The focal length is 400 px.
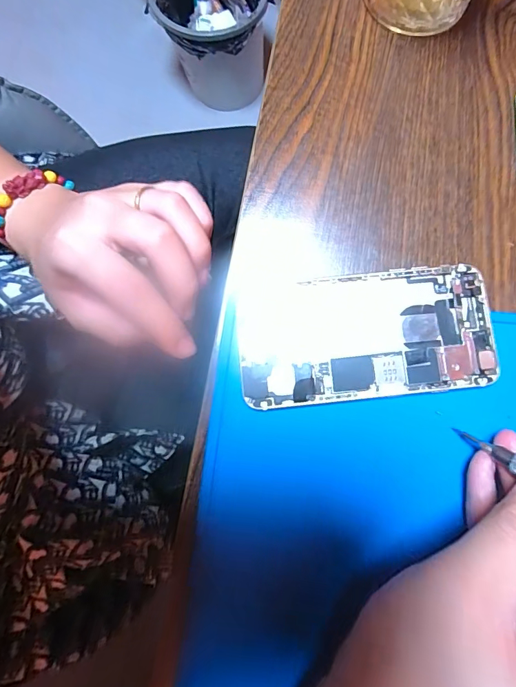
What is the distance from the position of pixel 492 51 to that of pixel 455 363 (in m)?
0.211

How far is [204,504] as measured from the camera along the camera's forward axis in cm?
22.7

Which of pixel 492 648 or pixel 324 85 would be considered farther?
pixel 324 85

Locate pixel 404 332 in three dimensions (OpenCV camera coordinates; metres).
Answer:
(0.082, -0.008, 0.216)

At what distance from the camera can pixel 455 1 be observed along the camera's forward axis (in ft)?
0.677

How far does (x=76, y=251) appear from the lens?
0.206 metres

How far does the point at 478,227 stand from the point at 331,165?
0.319ft

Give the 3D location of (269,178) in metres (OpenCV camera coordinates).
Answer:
(0.008, -0.102, 0.231)

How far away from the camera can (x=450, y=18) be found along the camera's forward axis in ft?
0.731

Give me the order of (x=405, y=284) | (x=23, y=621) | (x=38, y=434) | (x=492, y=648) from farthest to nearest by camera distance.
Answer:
(x=23, y=621) > (x=38, y=434) > (x=405, y=284) > (x=492, y=648)

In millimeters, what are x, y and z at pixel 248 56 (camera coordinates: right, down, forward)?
(-20, -637, 794)

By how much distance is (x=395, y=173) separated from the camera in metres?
0.227

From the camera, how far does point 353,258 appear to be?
0.225 meters

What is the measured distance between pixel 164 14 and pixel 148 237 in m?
0.882

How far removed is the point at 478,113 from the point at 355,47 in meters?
0.094

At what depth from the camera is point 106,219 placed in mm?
212

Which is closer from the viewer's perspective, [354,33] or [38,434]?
[354,33]

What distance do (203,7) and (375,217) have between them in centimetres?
101.8

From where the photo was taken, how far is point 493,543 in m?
0.156

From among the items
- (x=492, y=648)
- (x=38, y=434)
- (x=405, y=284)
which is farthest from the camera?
(x=38, y=434)

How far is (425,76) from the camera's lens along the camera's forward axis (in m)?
0.227

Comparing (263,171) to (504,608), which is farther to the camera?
(263,171)

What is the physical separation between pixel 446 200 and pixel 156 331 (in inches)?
7.20
